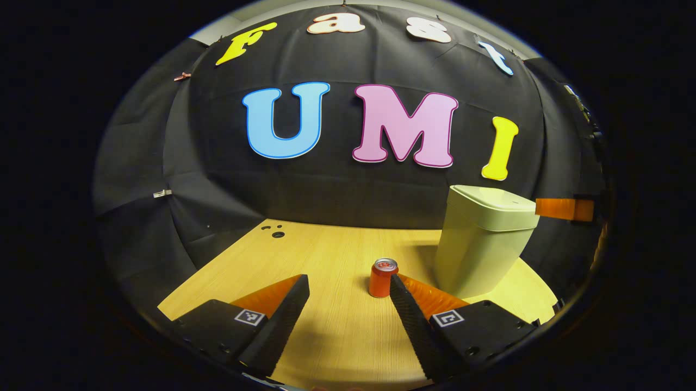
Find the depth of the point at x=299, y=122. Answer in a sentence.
From the viewpoint of this photo, the point at x=299, y=122 is 20.6 inches away.
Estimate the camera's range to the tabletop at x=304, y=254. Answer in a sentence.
In this image, the depth of the tabletop at x=304, y=254 is roughly 21.4 inches.
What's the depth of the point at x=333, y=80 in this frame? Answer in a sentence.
The distance between the camera and the point at x=333, y=80 comes out to 17.9 inches.
